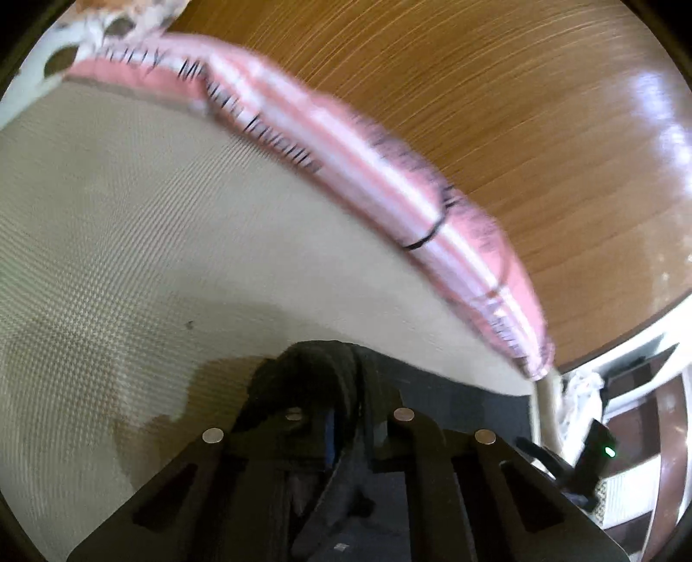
I'm checking: the spot at (410,164) further than 50 centimetres from the camera?
A) Yes
B) No
-> B
Tell me how far it is between the spot at (302,230) and the spot at (152,348).
A) 8.4 centimetres
B) 14.0 centimetres
-> B
Say which is nearer to the lens: the spot at (292,70) or the spot at (152,348).
A) the spot at (152,348)
B) the spot at (292,70)
-> A
how far is it the spot at (537,325) to the spot at (410,164)
A) 24.2 centimetres
B) 43.2 centimetres
C) 13.6 centimetres
-> B
I want to know how far the spot at (213,254) is from the camera.
A) 9.8 centimetres
B) 14.7 centimetres
-> B
Is the spot at (537,325) nearer the camera than the spot at (357,215), or is it the reverse?
A) the spot at (357,215)
B) the spot at (537,325)
-> A
Let me know the depth of the spot at (302,230).
A) 20.4 centimetres
B) 28.8 centimetres
-> A
Distance from the spot at (292,70) to the spot at (357,215)?
A) 11.7 centimetres
B) 52.6 centimetres
C) 24.8 centimetres
D) 5.5 centimetres
-> C
